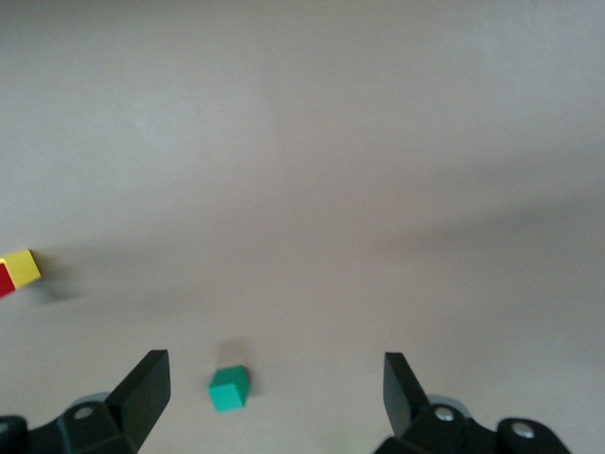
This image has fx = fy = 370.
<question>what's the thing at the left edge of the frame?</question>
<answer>It's a yellow block and a red block right next to each other, partly cut off by the frame.</answer>
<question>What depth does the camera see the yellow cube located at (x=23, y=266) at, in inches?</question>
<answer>22.7 inches</answer>
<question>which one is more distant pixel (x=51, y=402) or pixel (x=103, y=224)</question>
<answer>Pixel (x=51, y=402)</answer>
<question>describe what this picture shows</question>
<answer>A wrist camera view of a plain light grey surface with a teal cube near the bottom, yellow and red blocks at the left edge, and two black gripper fingers coming in from the bottom corners.</answer>
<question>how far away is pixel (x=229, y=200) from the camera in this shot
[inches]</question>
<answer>21.6 inches</answer>
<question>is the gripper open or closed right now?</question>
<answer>The gripper is open, with its two fingers spread wide apart.</answer>
